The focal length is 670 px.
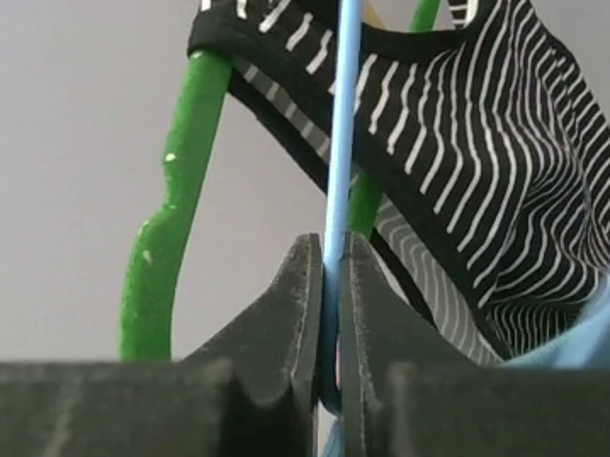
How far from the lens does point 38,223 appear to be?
46.7cm

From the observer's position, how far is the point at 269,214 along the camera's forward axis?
52.3 cm

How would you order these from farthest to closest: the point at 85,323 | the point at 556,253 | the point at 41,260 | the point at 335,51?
the point at 85,323 > the point at 41,260 > the point at 556,253 > the point at 335,51

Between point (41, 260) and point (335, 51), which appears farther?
point (41, 260)

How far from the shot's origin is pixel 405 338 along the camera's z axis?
88mm

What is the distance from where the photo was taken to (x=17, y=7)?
395mm

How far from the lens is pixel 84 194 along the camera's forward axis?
46.8 centimetres

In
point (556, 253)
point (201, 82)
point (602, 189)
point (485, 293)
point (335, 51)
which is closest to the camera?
point (201, 82)

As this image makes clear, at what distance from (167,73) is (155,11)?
4.3 centimetres

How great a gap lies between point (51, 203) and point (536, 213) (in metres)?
0.326

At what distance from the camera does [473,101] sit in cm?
29.4

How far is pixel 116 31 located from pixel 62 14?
33 mm

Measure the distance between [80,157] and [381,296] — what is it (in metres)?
0.389

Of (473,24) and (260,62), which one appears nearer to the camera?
(260,62)

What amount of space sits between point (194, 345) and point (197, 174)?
41.8 centimetres

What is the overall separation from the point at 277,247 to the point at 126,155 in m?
0.143

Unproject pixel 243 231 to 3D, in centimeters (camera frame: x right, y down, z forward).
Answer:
(-4.7, 0.2, 52.3)

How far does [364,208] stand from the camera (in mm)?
208

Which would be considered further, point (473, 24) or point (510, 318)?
point (473, 24)

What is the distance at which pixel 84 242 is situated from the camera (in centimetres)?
48.6

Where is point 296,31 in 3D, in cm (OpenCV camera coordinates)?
(-0.2, -5.7, 18.8)

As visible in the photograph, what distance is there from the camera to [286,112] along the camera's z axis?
0.187 metres

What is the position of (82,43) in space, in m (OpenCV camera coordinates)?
(-0.140, -0.117, 0.417)
